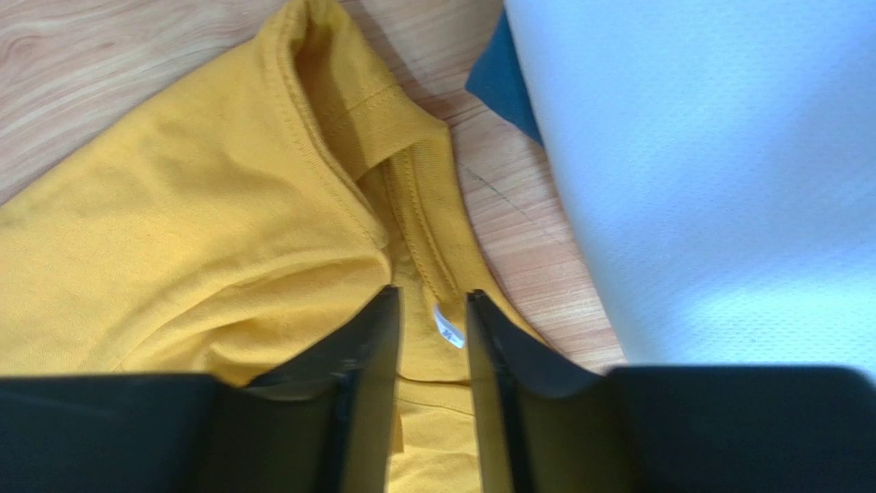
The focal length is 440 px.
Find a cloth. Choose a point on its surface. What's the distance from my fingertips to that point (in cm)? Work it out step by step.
Where the fingertips would meet: at (430, 296), depth ≈ 14.9 cm
Cloth: at (208, 238), depth ≈ 17.8 cm
Ahead = object depth − fingertip depth = 17.8 − 14.9 = 2.9 cm
Right of the fingertips ≈ -9.0 cm
Down from the fingertips ≈ -2.0 cm
Straight-line distance = √(ahead² + right² + down²) = √(2.9² + (-9.0)² + (-2.0)²) = 9.7 cm
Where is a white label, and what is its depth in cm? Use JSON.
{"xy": [452, 333], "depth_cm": 19.5}
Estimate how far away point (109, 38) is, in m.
0.149
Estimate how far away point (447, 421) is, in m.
0.246
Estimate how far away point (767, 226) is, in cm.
8.5
